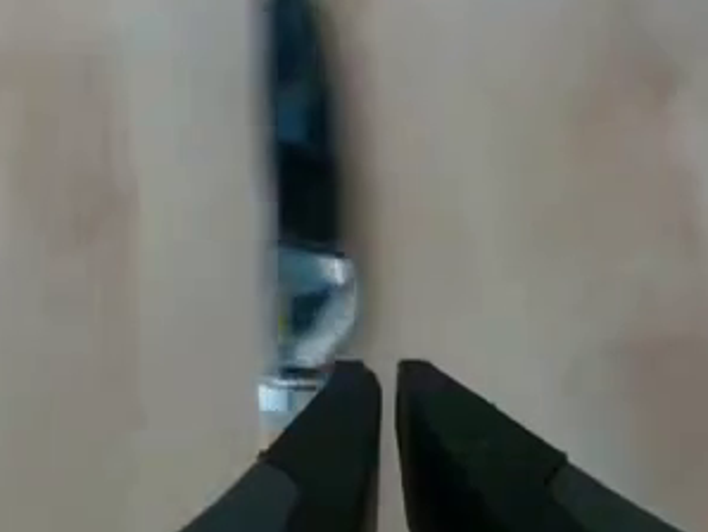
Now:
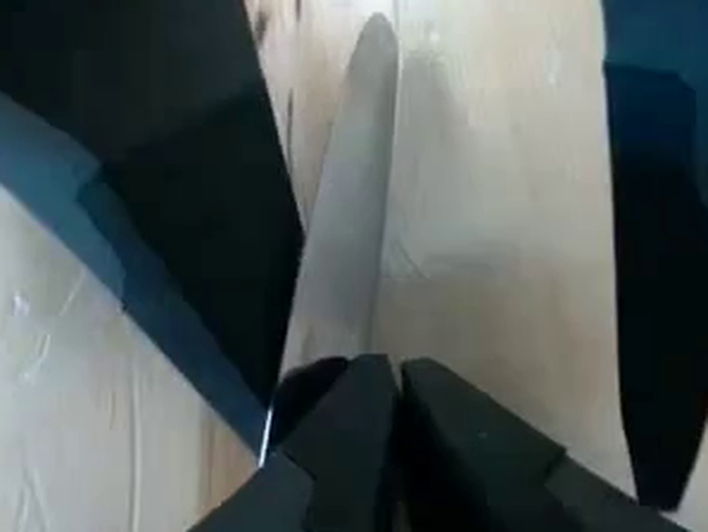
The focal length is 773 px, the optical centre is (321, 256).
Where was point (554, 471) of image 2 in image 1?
on the gripper
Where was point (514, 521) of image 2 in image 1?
on the gripper
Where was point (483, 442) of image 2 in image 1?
on the gripper
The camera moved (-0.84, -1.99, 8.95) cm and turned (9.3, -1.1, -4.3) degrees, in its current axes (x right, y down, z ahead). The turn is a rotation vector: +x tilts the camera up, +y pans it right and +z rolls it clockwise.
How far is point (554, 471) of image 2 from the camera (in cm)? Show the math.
In image 1: it moves with the camera, so can't triangulate
Depth ≈ 7.0 cm
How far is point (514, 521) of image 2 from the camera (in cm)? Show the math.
In image 1: it moves with the camera, so can't triangulate
Depth ≈ 6.2 cm
